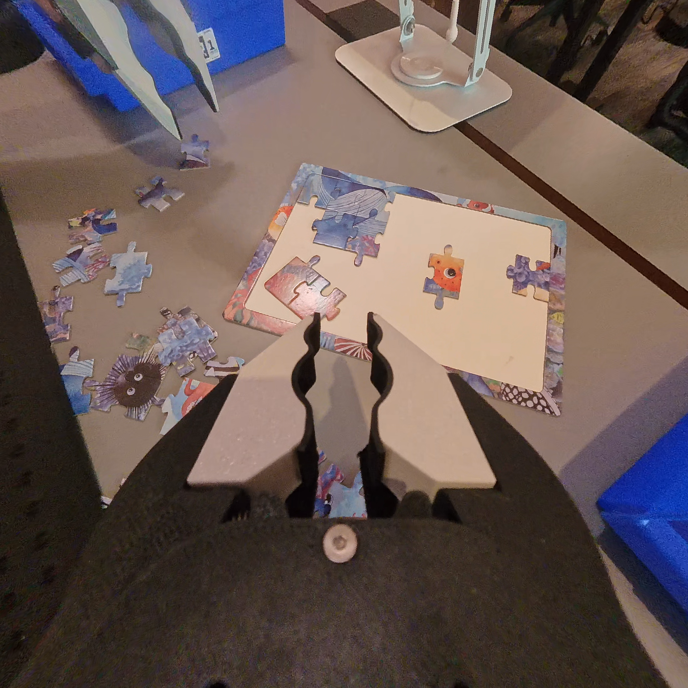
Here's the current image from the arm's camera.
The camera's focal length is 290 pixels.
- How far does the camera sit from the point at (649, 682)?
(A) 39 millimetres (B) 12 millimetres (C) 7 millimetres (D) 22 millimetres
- (A)
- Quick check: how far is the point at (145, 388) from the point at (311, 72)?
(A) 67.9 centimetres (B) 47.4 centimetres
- (B)
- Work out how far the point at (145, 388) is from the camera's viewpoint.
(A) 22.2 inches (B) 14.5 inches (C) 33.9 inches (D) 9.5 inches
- (D)
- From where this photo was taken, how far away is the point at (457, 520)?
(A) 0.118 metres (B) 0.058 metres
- (B)
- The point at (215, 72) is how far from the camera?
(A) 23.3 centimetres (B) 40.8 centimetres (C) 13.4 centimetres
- (B)
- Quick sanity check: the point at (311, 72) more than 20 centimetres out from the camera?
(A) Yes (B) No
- (A)
